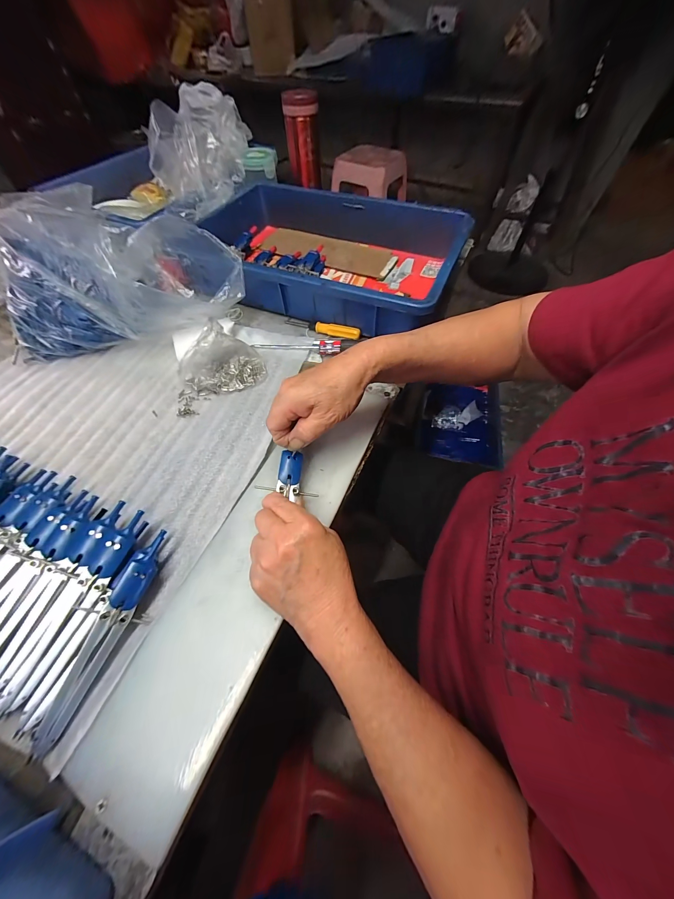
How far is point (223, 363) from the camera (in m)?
0.335
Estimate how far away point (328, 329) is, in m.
0.431
